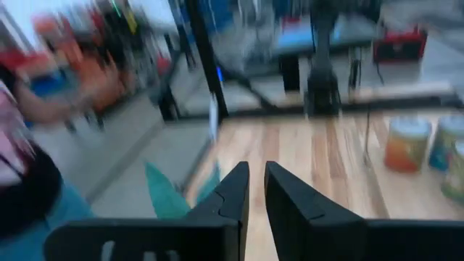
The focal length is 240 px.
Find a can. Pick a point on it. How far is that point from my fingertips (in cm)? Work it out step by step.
Where the fingertips would meet: pixel (258, 172), depth ≈ 10.9 cm
Can: pixel (409, 127), depth ≈ 45.7 cm
Forward = object depth − fingertip depth = 45.7 − 10.9 = 34.8 cm
Right of the fingertips ≈ 33.3 cm
Down from the fingertips ≈ -2.8 cm
Total distance = √(forward² + right² + down²) = √(34.8² + 33.3² + (-2.8)²) = 48.2 cm
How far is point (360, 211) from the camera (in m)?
0.486
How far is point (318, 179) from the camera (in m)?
0.583
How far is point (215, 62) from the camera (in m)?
0.819
